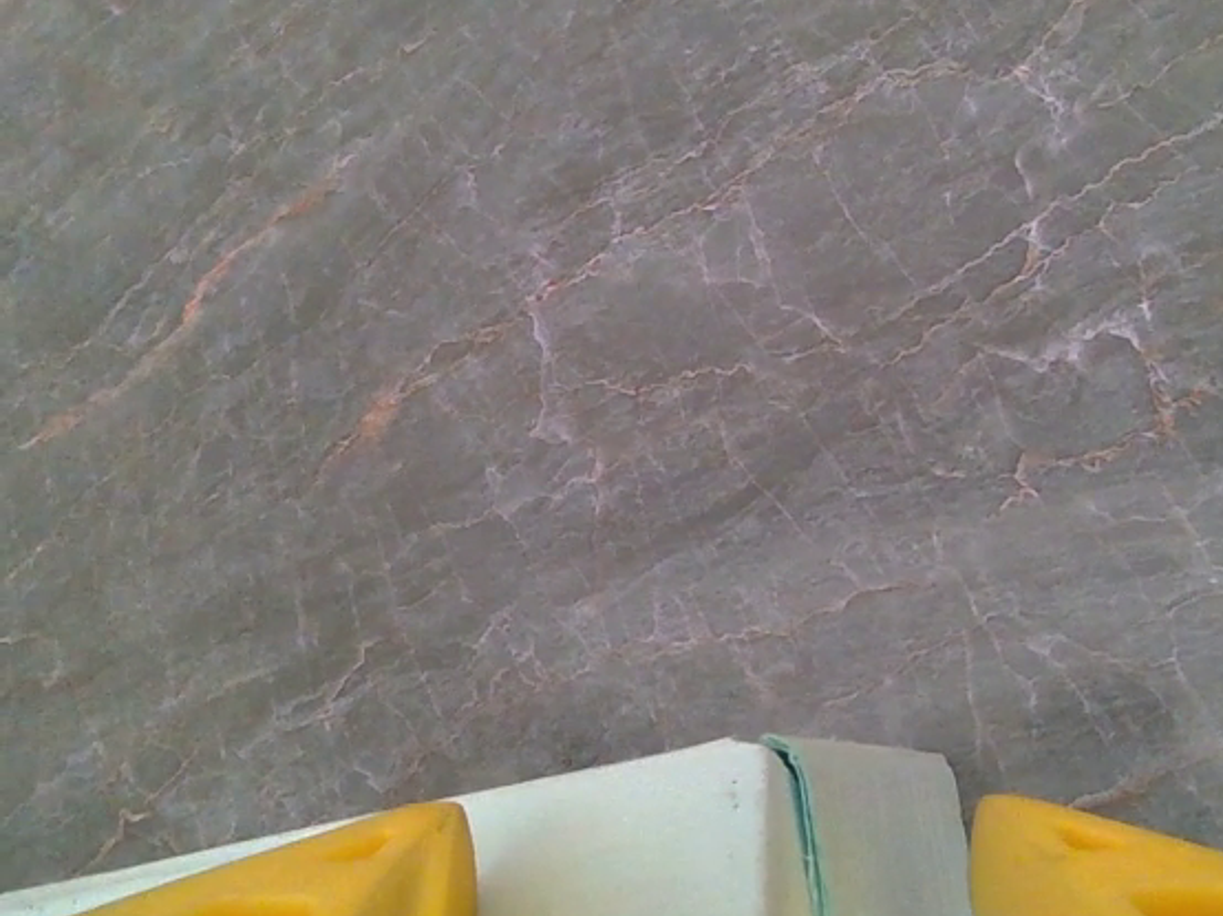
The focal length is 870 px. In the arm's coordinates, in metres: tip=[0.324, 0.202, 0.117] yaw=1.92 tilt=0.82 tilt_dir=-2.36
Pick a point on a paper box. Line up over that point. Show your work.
Paper box: pixel (643, 906)
Going straight down, the gripper lands at: (718, 838)
Offset right in the image ≈ -0.006 m
Offset up in the image ≈ -0.006 m
Image right, in the arm's axes = (cos(yaw), sin(yaw)) = (cos(1.92), sin(1.92)) = (-0.342, 0.940)
Image up, in the arm's axes = (-sin(yaw), cos(yaw)) = (-0.940, -0.342)
Move = offset right × image right + offset up × image up = -0.006 × (-0.342, 0.940) + (-0.006) × (-0.940, -0.342) = (0.008, -0.004) m
Target = tip + move = (0.324, 0.202) + (0.008, -0.004) = (0.332, 0.198) m
Distance to move = √(0.008² + (-0.004)²) = 0.009 m
Lined up before the move (within 0.02 m)? 0.009 < 0.02, so yes
